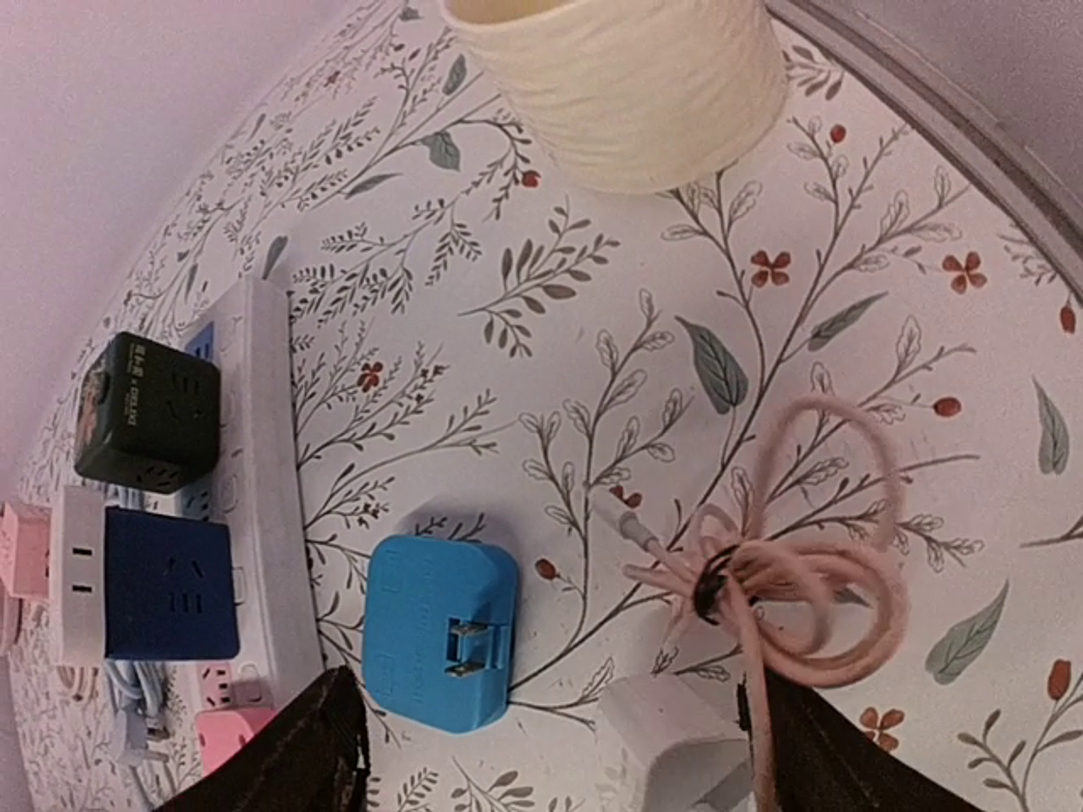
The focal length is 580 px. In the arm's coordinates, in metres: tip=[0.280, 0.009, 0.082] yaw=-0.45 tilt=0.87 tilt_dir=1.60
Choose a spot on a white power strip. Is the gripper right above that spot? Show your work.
White power strip: at (249, 494)
Where the gripper would land: (673, 645)
Offset right in the picture ~ -0.166 m
Offset up in the picture ~ 0.054 m
Picture right, in the arm's axes = (cos(yaw), sin(yaw)) = (cos(-0.45), sin(-0.45)) = (0.900, -0.435)
Picture up, in the arm's axes = (-sin(yaw), cos(yaw)) = (0.435, 0.900)
Move = offset right * picture right + offset up * picture up = -0.166 * (0.900, -0.435) + 0.054 * (0.435, 0.900) = (-0.126, 0.121) m
Goal = tip + move = (0.280, 0.009) + (-0.126, 0.121) = (0.154, 0.130) m
Distance to move = sqrt((-0.126)**2 + 0.121**2) = 0.175 m
Lined up (within 0.02 m)? 0.175 >= 0.02, so no
